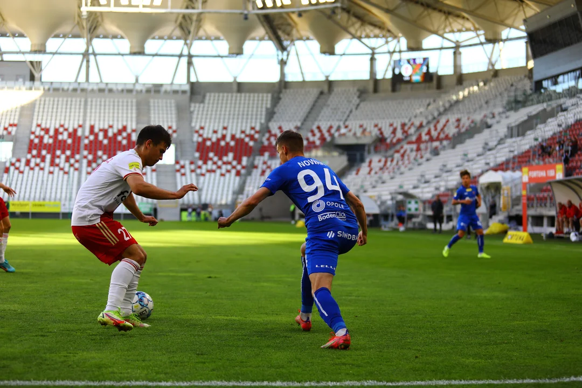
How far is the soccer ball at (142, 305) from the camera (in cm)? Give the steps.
Endpoints: (142, 291), (142, 320)
Real size ≈ 29.5 cm
Size in pixels = 320 - 291 = 29 px
Focal length ≈ 670 px
Distance = focal length × real size / size in pixels = 670 × 29.5 / 29 = 681.6 cm
